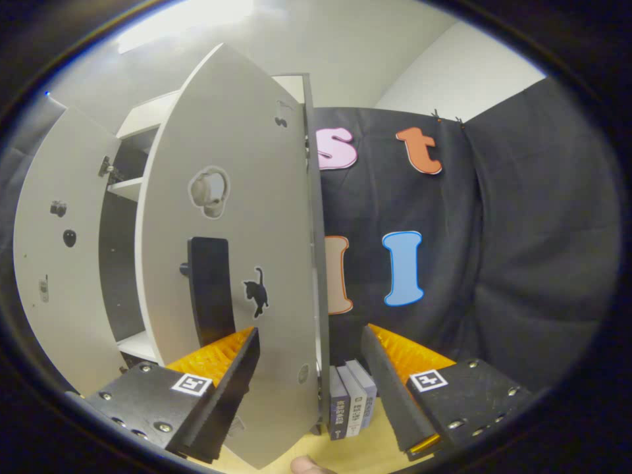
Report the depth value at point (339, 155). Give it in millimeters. 813 millimeters
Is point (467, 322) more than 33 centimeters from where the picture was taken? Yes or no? yes
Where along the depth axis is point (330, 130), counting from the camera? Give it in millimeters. 838 millimeters
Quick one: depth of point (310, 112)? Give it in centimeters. 37.9 centimeters
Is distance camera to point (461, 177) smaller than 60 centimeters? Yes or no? no
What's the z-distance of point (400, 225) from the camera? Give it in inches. 30.3 inches
